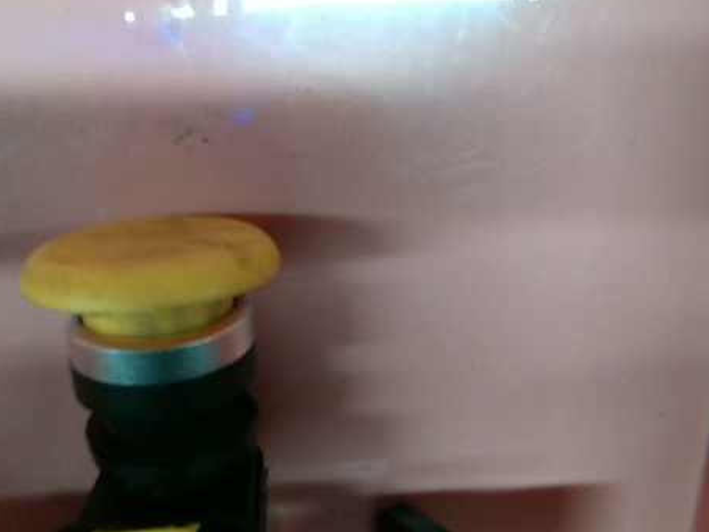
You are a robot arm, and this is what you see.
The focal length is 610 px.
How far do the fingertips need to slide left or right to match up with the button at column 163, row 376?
1.1 cm left
